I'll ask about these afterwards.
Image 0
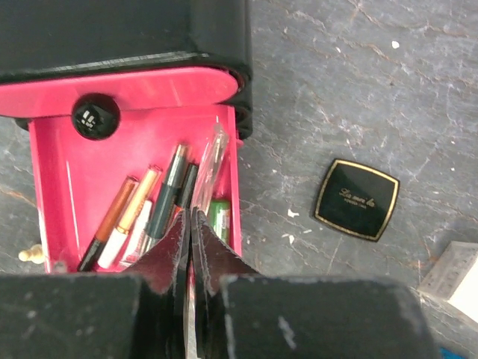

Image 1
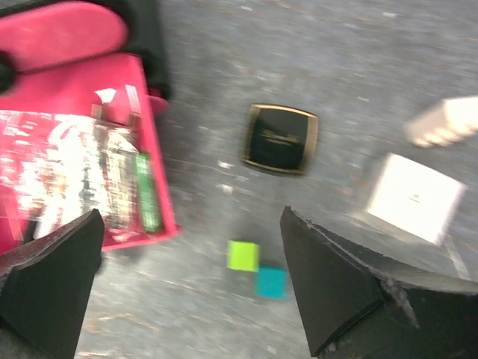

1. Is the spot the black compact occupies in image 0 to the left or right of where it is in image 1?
right
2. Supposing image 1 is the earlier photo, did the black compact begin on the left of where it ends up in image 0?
yes
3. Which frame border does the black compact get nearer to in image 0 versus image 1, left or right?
right
